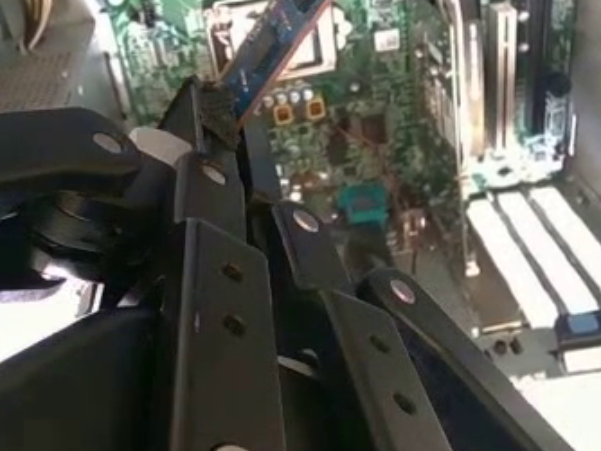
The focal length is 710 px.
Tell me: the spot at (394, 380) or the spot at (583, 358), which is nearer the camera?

the spot at (394, 380)

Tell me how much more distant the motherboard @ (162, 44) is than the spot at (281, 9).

approximately 220 millimeters

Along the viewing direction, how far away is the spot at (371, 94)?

approximately 409 millimeters

